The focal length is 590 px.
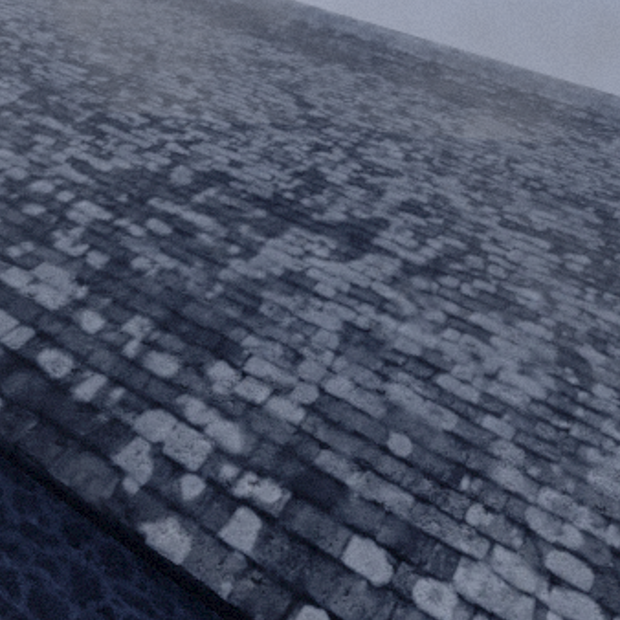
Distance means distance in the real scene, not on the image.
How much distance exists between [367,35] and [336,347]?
7.13 meters

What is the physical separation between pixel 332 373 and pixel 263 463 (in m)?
1.10

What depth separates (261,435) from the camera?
15.7ft

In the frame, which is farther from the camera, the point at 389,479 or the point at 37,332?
the point at 37,332

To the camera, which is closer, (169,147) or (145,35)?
(169,147)

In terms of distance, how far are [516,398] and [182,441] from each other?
293 centimetres

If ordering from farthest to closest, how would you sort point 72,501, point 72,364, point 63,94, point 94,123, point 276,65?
point 276,65, point 63,94, point 94,123, point 72,364, point 72,501

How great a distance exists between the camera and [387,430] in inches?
194

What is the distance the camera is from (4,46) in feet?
30.7

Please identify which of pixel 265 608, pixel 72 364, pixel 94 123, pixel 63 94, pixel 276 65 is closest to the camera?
pixel 265 608

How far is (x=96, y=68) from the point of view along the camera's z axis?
362 inches

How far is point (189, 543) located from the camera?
411 cm

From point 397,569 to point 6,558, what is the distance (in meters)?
3.26

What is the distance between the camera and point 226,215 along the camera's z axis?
6763mm

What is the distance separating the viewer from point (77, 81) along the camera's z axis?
29.0 ft

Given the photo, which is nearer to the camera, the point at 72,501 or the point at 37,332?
the point at 72,501

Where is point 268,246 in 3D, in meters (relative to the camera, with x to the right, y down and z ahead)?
(-0.47, -0.68, 6.43)

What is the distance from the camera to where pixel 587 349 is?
575 cm

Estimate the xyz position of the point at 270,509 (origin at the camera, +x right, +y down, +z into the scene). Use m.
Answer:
(-0.31, 1.52, 4.37)

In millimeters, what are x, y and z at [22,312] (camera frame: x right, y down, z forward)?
(-2757, 33, 5454)

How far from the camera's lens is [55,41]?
31.8 feet

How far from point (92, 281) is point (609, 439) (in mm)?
4967

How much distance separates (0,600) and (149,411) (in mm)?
2075
